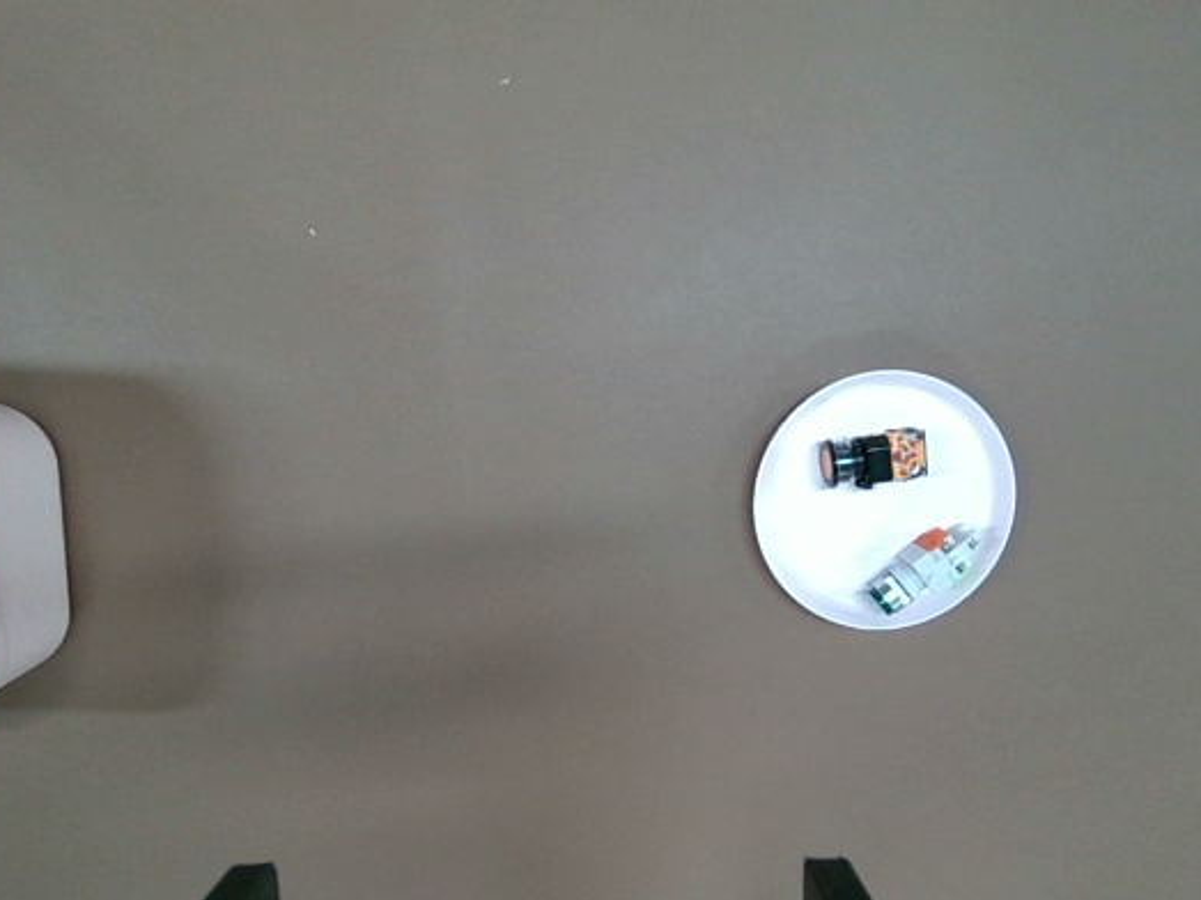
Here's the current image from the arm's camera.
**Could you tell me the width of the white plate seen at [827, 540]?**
18.3 cm

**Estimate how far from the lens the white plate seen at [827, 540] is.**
64.4 cm

